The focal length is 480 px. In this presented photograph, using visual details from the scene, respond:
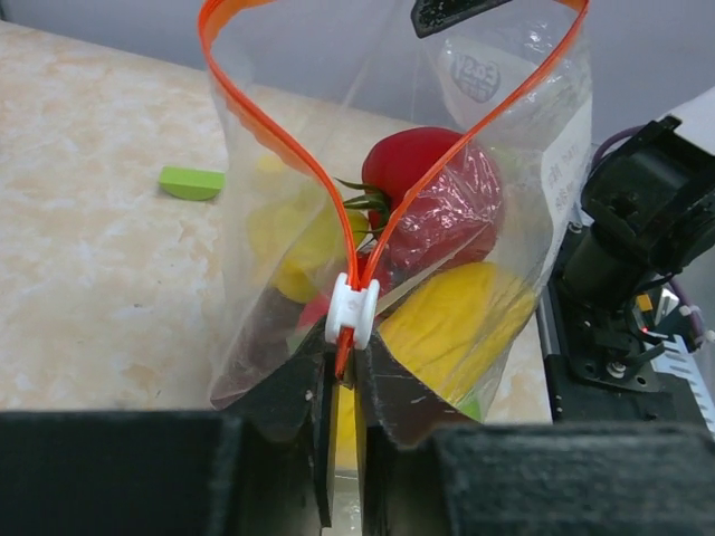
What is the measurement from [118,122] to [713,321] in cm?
60.9

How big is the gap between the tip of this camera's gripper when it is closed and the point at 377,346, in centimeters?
3.6

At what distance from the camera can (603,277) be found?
38.9 centimetres

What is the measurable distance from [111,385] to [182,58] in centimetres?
51.9

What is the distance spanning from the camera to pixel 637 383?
36.9 centimetres

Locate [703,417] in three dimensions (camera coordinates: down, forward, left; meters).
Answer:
(0.111, 0.362, -0.256)

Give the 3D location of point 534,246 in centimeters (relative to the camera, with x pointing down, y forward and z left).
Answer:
(-0.8, 18.8, -6.8)

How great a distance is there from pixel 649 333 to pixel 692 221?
0.137m

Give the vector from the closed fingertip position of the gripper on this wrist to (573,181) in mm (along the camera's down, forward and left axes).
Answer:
(-54, 46, -91)

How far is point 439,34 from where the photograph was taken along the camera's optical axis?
235 mm

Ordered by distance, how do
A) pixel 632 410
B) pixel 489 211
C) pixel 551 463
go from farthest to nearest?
pixel 632 410 → pixel 489 211 → pixel 551 463

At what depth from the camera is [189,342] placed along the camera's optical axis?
324 millimetres

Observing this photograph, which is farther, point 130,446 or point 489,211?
point 489,211

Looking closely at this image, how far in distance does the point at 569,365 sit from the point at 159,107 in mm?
480

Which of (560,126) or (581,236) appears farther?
(581,236)

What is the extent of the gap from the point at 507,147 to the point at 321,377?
0.122 meters

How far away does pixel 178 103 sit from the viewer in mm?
538

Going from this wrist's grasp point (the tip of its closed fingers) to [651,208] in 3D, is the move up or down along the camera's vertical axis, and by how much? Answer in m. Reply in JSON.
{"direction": "up", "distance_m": 0.059}

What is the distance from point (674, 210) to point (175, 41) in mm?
614

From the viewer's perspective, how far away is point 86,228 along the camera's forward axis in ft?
1.239

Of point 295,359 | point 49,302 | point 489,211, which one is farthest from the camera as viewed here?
point 49,302

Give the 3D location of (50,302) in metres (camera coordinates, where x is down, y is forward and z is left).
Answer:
(0.024, 0.323, 0.211)

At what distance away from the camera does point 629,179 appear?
33.8cm

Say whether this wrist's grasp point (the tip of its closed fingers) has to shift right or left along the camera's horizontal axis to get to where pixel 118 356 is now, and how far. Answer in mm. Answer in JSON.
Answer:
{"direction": "left", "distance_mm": 149}

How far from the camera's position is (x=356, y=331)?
0.115 meters

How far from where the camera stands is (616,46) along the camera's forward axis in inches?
22.98
